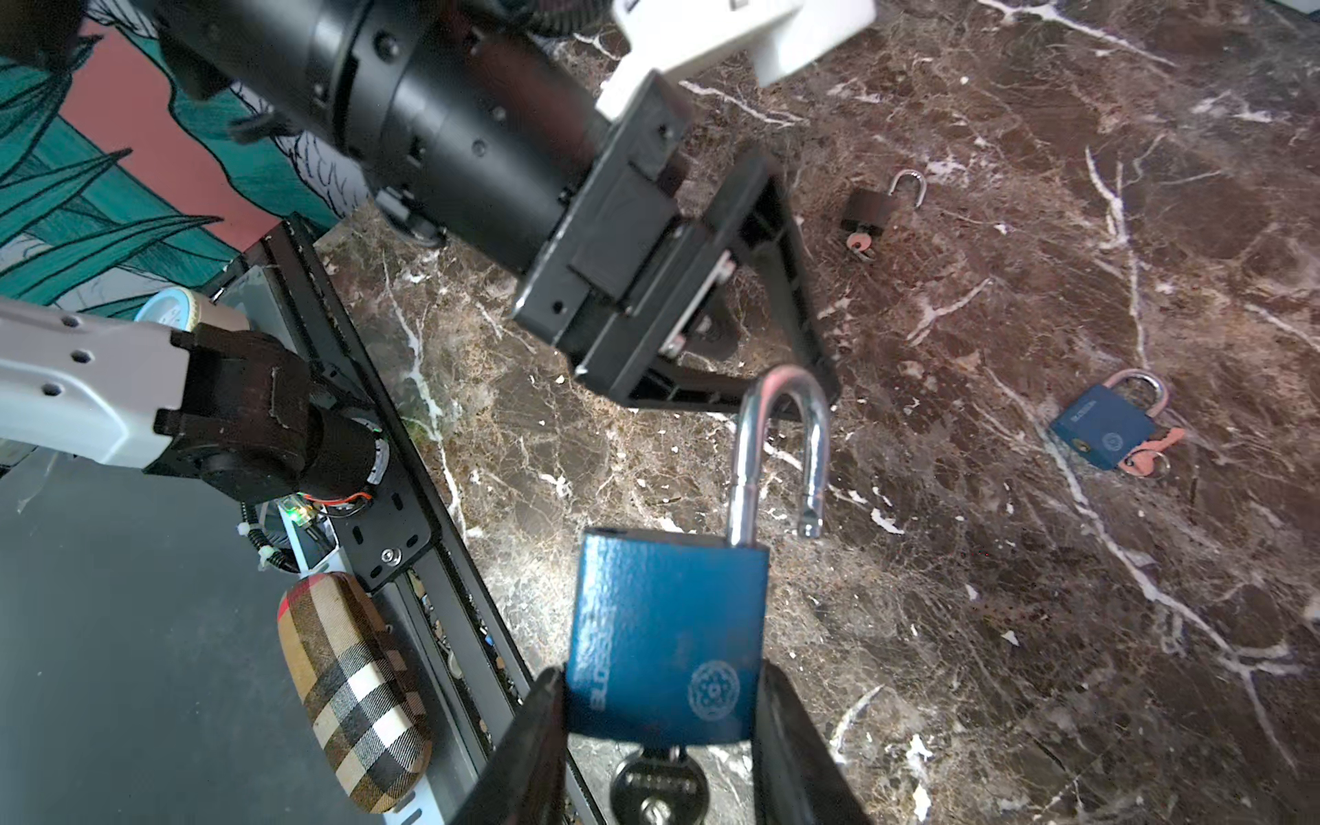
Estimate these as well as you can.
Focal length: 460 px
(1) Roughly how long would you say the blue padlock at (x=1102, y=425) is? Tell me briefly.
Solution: Roughly 7 centimetres at its longest.
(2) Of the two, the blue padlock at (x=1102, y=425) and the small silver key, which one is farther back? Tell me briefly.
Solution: The blue padlock is deeper.
